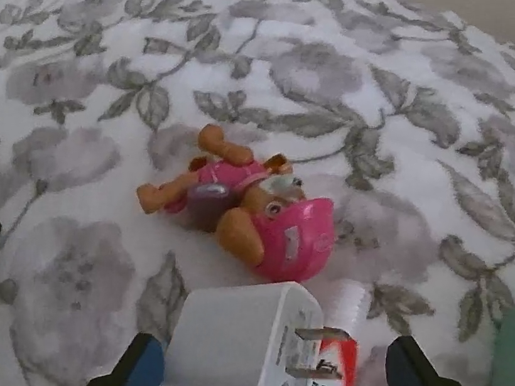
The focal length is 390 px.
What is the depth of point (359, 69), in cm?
21.0
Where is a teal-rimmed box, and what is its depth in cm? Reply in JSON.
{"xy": [513, 350], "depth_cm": 12.8}
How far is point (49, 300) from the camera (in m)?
0.14
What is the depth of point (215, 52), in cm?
21.9
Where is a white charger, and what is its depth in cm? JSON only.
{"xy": [244, 348], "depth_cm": 10.4}
